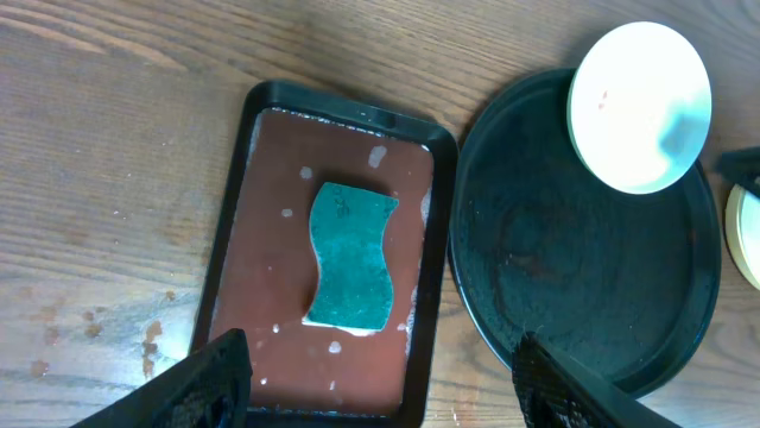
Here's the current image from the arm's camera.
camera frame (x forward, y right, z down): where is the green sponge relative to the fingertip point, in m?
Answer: (0.226, -0.027, 0.001)
